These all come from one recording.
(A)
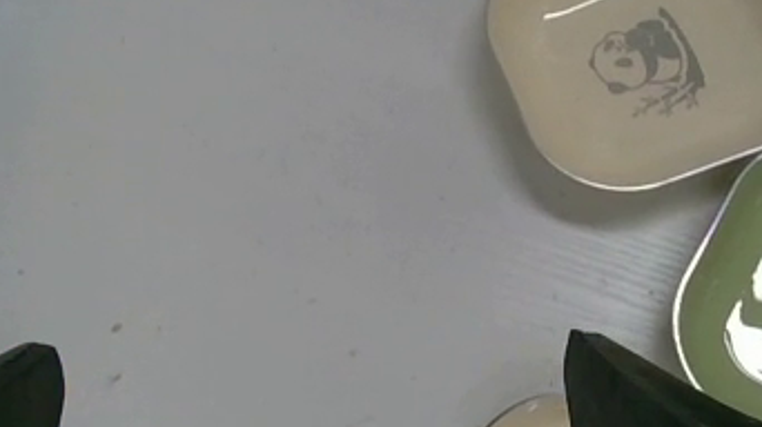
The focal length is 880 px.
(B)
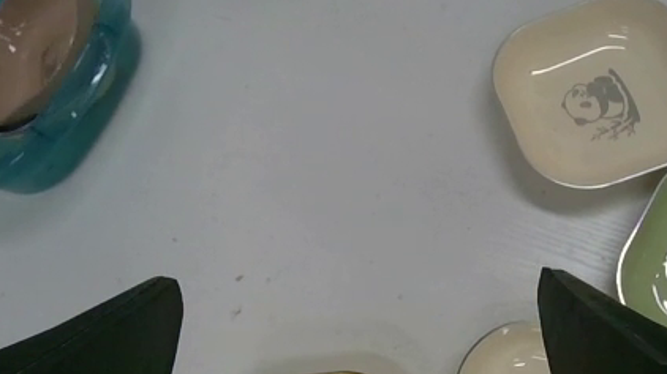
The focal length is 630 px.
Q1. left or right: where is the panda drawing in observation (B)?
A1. right

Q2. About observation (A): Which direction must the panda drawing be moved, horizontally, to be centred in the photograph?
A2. left

